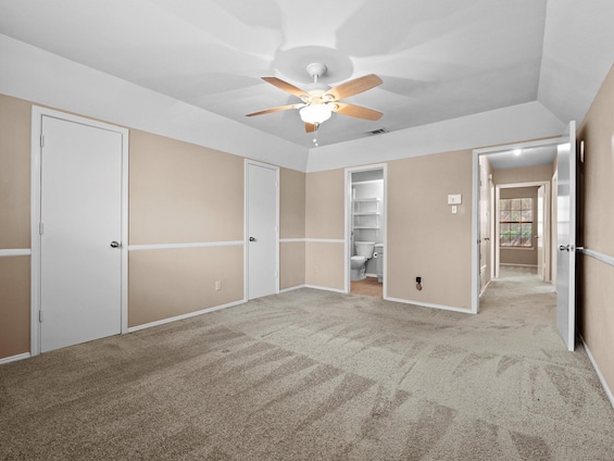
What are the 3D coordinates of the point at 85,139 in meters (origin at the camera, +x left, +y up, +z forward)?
(2.18, 0.89, 2.98)

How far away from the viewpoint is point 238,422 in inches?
70.8

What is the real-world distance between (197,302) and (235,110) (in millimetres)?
2500

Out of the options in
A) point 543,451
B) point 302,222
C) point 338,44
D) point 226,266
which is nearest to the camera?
point 543,451

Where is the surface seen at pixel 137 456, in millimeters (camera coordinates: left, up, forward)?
(855, -1137, 1528)

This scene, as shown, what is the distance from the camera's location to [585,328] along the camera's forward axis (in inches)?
113

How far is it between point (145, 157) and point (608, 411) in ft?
14.7

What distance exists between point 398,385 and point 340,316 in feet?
5.64

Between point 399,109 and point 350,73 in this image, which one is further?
point 399,109

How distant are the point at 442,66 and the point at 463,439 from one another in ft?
9.40

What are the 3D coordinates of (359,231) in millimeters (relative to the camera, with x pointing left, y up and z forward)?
(-1271, -14, 7433)

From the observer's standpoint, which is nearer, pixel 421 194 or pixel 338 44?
pixel 338 44

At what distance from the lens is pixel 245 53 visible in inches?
100

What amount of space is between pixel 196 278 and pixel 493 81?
4.03 m

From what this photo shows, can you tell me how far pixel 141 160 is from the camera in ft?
11.2

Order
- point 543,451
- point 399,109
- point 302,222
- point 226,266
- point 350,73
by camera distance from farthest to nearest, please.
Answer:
point 302,222, point 226,266, point 399,109, point 350,73, point 543,451

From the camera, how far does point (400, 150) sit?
15.2ft

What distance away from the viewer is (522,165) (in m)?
7.19

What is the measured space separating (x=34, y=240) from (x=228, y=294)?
2.30m

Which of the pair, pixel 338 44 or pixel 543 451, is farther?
pixel 338 44

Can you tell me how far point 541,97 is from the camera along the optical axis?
129 inches

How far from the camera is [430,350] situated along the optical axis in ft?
9.32

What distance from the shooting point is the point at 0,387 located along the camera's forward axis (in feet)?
7.09
